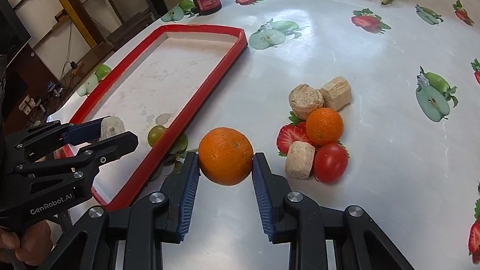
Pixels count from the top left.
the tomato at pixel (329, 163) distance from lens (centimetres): 14.8
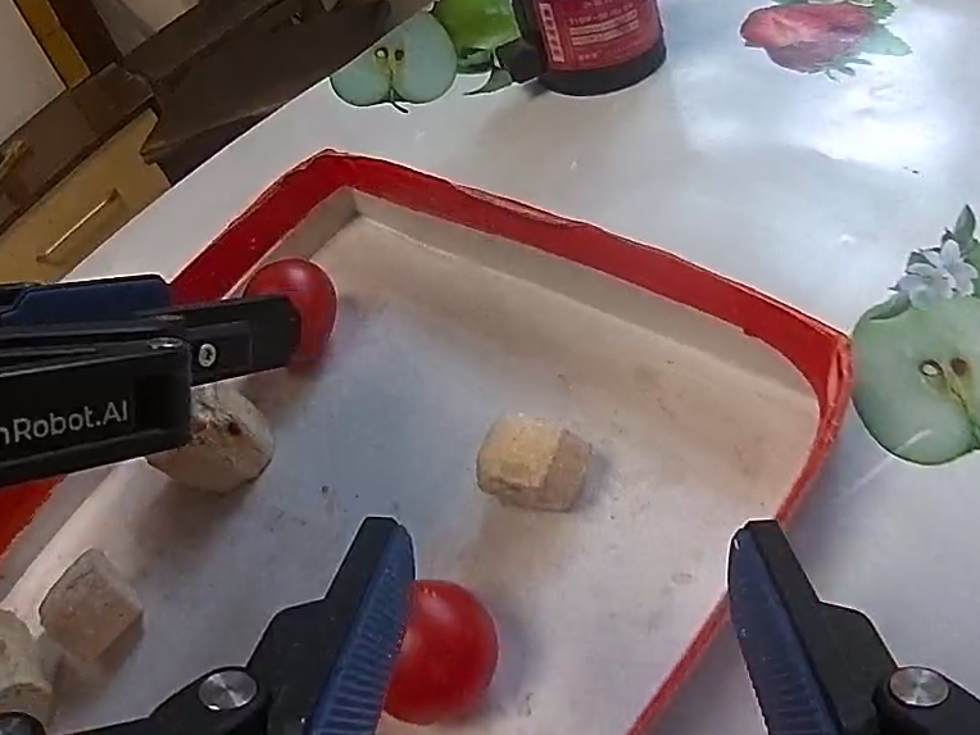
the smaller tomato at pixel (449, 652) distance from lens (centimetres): 15.3
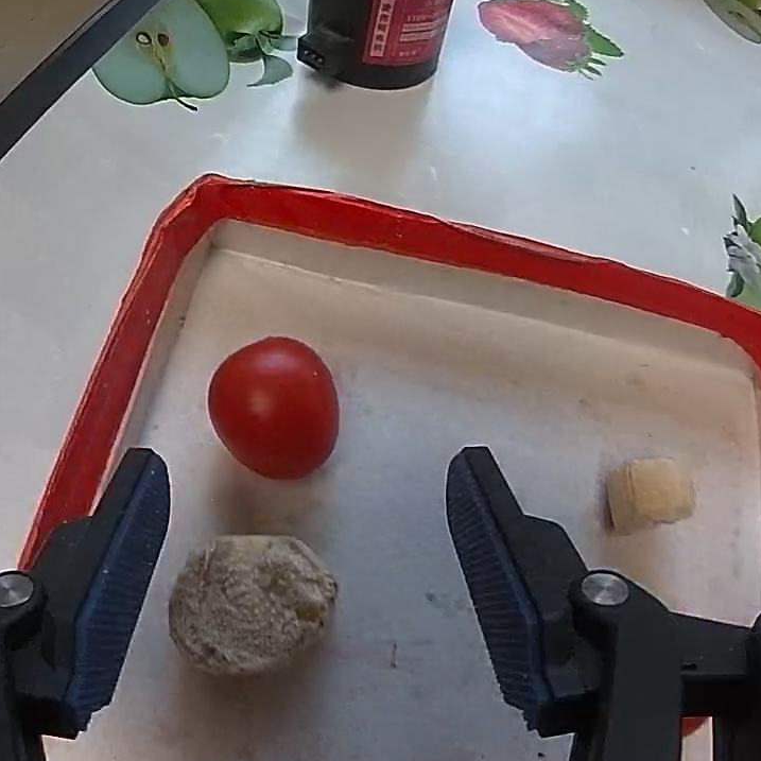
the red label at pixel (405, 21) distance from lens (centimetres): 22.5
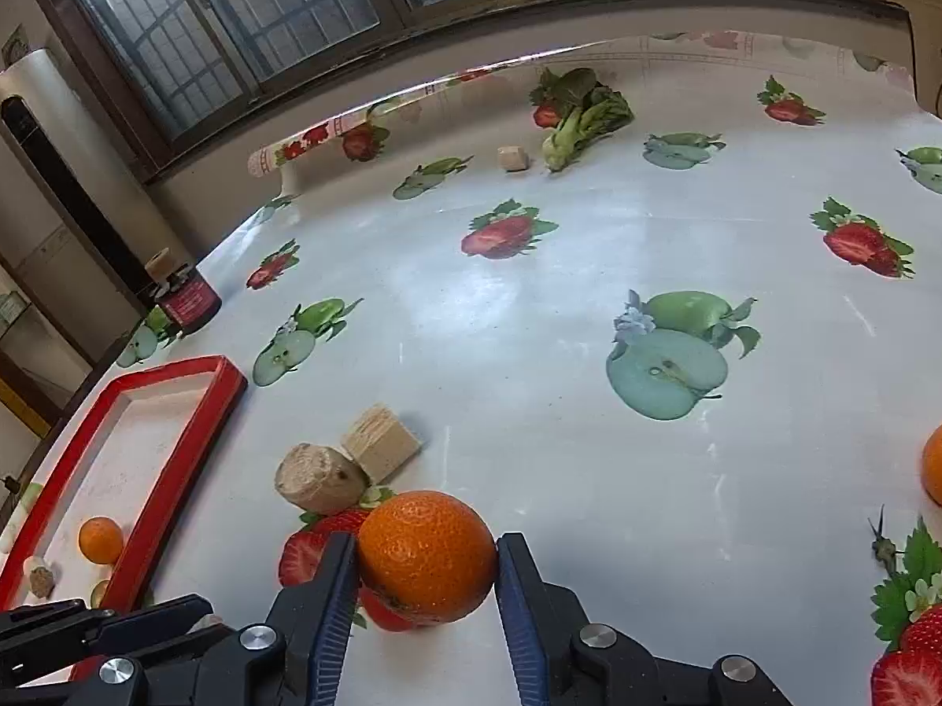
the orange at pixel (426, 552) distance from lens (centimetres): 11.3
